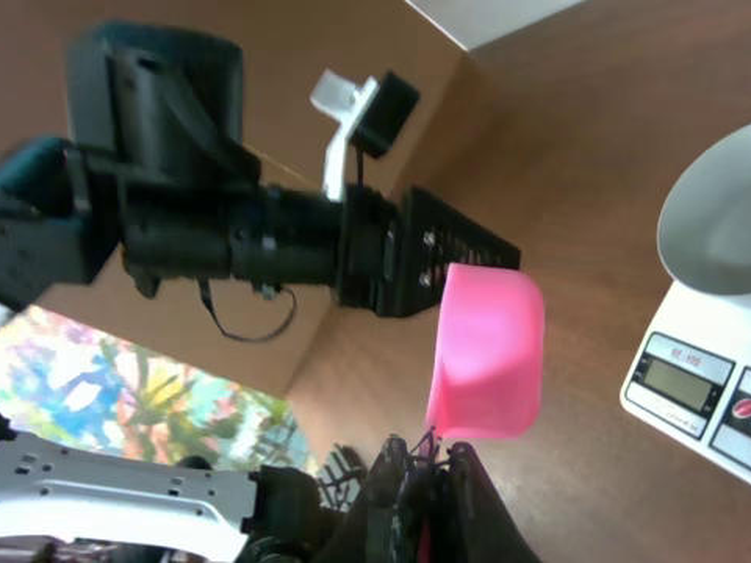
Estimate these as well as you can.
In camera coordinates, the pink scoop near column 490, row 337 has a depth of 4 inches.
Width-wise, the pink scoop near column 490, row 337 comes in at 1 inch.
